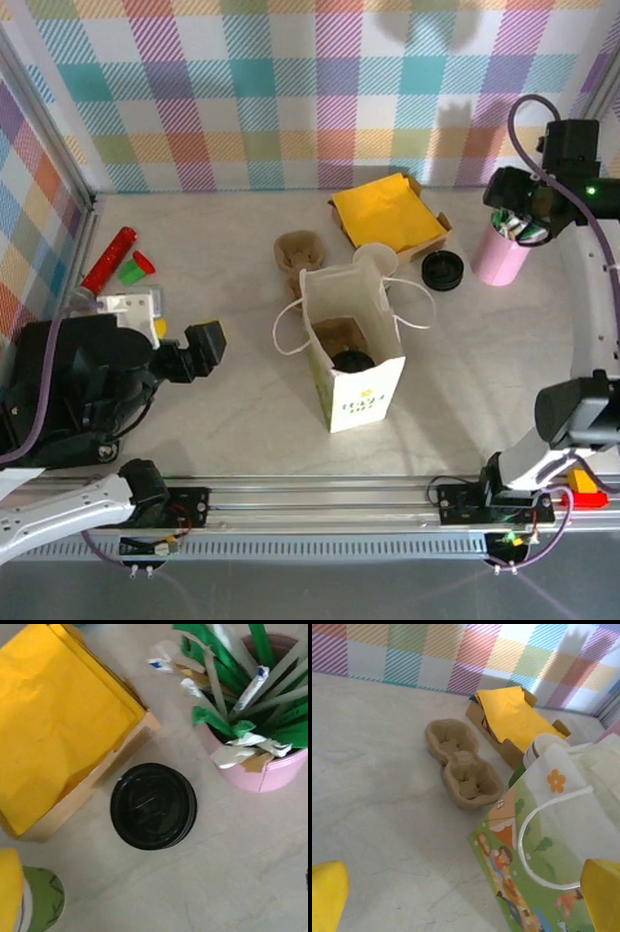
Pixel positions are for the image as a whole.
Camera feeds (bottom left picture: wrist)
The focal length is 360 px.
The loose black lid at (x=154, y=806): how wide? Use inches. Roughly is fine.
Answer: 4 inches
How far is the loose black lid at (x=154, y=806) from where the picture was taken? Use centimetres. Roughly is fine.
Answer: 39 centimetres
